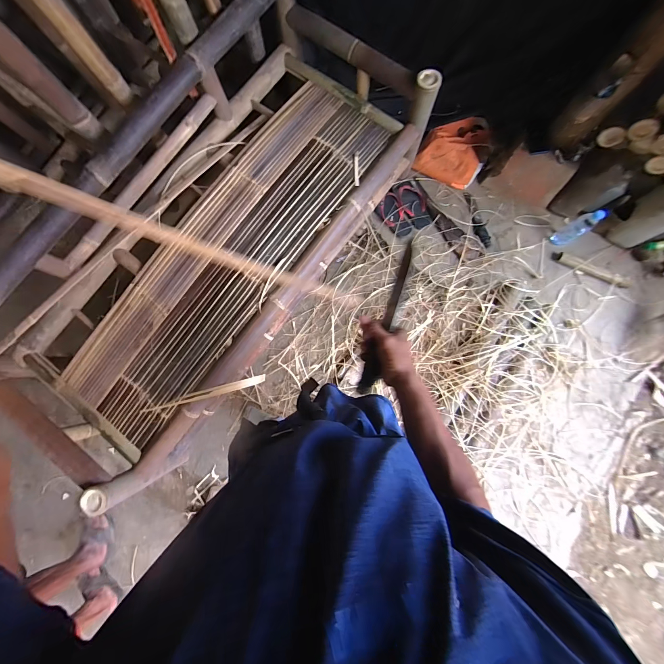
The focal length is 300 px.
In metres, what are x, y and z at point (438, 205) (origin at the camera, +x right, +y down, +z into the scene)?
(0.482, -0.571, 1.340)

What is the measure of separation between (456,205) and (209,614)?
1510 millimetres

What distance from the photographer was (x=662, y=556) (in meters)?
1.036

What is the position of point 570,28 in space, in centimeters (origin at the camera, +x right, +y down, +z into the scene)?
(72.3, -91.9, 90.0)

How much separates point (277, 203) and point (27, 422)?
1048 mm

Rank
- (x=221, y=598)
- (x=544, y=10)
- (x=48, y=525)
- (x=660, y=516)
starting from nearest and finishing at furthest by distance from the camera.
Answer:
(x=221, y=598)
(x=544, y=10)
(x=660, y=516)
(x=48, y=525)

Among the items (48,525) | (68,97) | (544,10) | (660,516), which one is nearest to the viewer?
(68,97)

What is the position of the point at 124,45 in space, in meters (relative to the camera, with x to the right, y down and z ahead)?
(-0.855, -1.181, 1.223)

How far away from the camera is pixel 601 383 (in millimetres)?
1168

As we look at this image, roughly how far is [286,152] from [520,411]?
1.285 meters

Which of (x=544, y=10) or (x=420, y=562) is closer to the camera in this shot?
(x=420, y=562)

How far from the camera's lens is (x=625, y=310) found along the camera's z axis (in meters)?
1.228

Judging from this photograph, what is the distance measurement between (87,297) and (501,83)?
173.7 cm

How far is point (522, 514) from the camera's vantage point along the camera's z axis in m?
1.111

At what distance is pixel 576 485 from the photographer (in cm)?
111.3

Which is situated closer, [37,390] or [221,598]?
[221,598]

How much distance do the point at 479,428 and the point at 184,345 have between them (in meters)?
1.116

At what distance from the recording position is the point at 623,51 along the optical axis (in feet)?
2.685

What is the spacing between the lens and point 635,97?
916 mm

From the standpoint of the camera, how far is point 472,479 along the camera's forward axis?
40.6cm

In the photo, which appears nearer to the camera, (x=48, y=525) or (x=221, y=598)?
(x=221, y=598)

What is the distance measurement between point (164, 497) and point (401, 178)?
1719 millimetres

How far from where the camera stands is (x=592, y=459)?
3.664 feet
